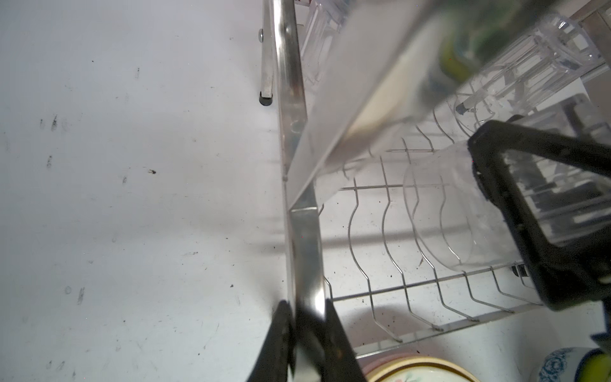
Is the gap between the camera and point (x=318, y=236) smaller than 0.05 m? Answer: No
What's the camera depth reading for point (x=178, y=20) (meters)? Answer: ~0.270 m
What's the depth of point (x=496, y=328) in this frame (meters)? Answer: ~0.254 m
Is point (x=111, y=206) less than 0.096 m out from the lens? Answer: No
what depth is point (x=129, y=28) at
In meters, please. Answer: ~0.251 m
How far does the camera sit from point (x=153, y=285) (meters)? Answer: ~0.190 m
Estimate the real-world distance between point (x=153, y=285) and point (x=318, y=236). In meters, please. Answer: ~0.188 m
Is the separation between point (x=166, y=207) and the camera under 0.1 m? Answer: No
